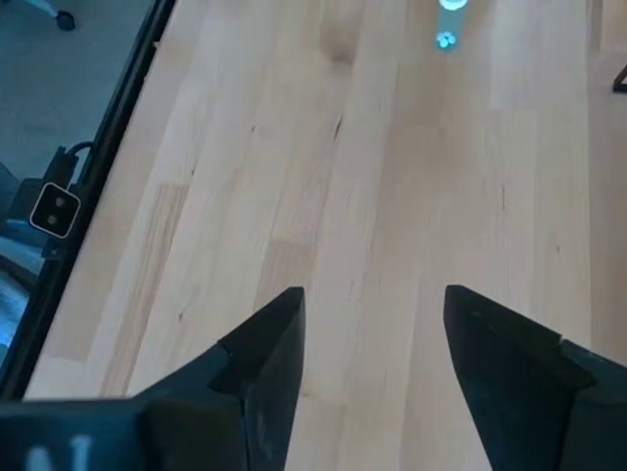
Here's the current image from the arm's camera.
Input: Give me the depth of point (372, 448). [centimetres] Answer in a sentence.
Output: The camera sees point (372, 448) at a depth of 32.1 centimetres.
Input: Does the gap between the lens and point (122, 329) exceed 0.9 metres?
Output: nope
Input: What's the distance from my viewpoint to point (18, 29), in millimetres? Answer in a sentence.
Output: Relative to the camera, point (18, 29) sits at a depth of 1695 millimetres.
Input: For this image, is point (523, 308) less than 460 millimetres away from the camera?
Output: yep
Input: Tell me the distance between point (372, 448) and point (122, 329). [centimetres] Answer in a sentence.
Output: The segment joining point (372, 448) and point (122, 329) has a length of 24.1 centimetres.
